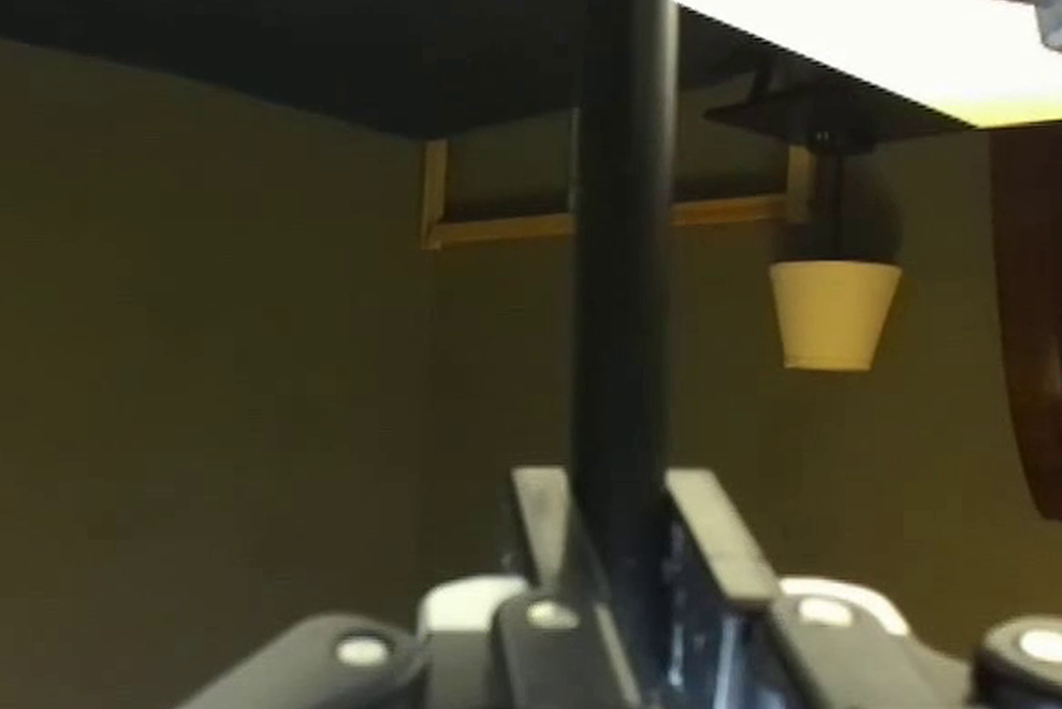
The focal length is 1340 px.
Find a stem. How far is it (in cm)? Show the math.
Location: (623, 225)
Edge pixels: (577, 180), (673, 182)
Size in the image = √((673 - 577)² + (182 - 180)²) = 96 px
Physical size ≈ 1.2 cm
Depth = focal length · physical size / size in the image = 1340 · 1.2 / 96 = 16.8 cm
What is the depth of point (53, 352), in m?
2.720
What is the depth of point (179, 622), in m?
2.946
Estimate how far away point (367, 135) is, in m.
3.184
